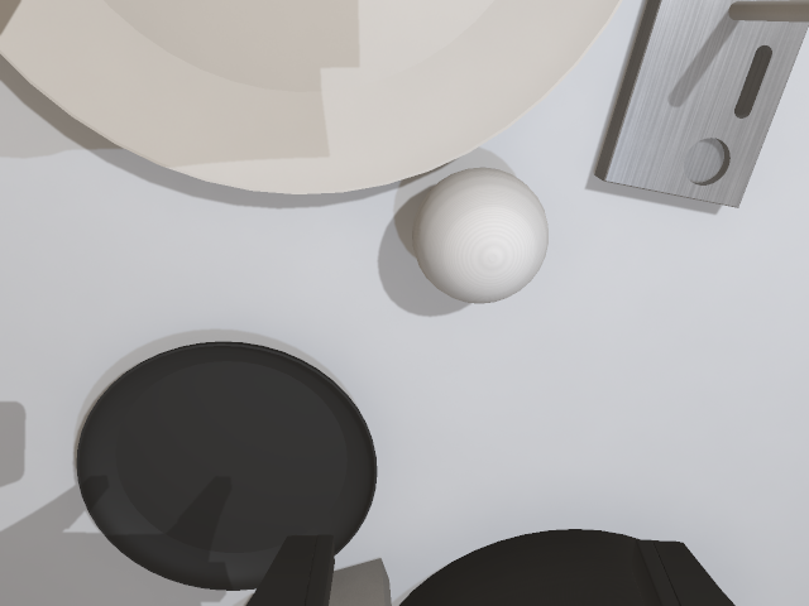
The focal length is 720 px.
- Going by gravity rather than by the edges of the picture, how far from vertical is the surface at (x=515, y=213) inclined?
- 51°
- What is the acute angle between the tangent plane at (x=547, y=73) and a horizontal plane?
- 30°
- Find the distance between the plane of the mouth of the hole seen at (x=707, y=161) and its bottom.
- 5 mm
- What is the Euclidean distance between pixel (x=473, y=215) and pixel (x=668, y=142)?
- 94 mm
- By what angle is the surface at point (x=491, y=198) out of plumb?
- 41°
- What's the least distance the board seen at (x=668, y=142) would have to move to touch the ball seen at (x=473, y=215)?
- 32 mm
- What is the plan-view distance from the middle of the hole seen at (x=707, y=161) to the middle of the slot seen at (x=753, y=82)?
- 34 mm
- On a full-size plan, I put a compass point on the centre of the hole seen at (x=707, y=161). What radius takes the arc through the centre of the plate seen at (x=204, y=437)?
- 249 mm
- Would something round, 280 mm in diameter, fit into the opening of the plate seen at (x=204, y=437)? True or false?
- false
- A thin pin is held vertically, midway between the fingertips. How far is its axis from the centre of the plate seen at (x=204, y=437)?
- 150 mm
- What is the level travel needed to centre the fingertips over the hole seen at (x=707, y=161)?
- 132 mm
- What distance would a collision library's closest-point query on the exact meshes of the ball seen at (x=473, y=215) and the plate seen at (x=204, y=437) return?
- 66 mm
